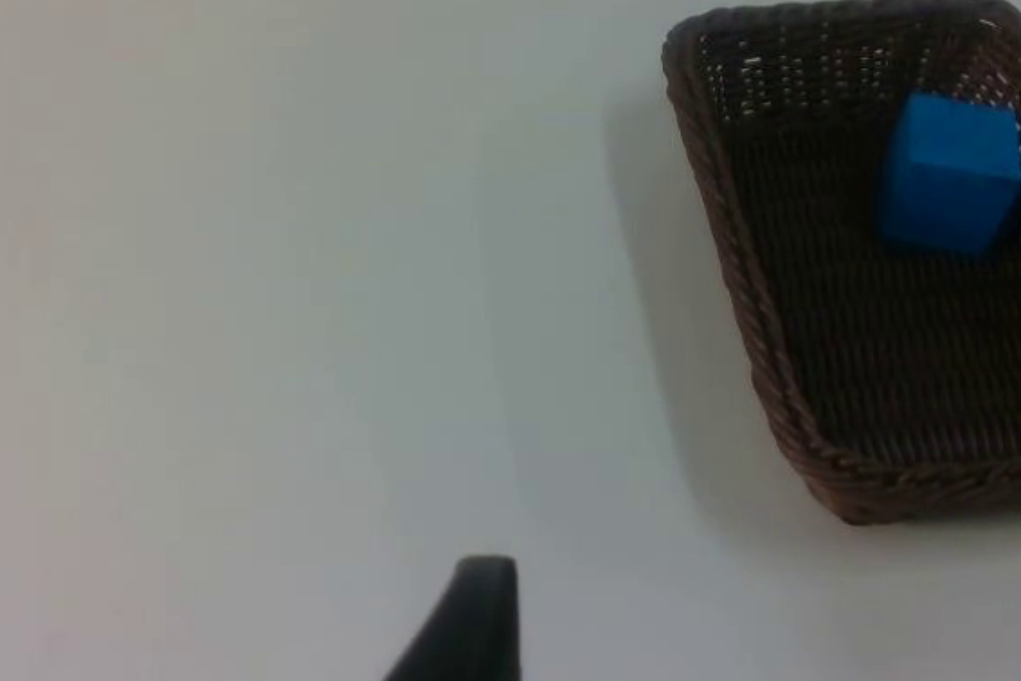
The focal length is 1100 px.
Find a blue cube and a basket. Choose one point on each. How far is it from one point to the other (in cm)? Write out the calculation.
Blue cube: at (955, 175), depth ≈ 49.3 cm
Basket: at (926, 382), depth ≈ 48.3 cm
Gap across the image ≈ 9.3 cm
Depth gap = 49.3 - 48.3 = 1.0 cm
Total distance = sqrt(gap across the image^2 + depth gap^2) = sqrt(9.3^2 + 1.0^2) = 9.4 cm
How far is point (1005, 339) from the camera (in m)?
0.50
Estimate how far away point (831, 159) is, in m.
0.58
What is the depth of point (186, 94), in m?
0.63
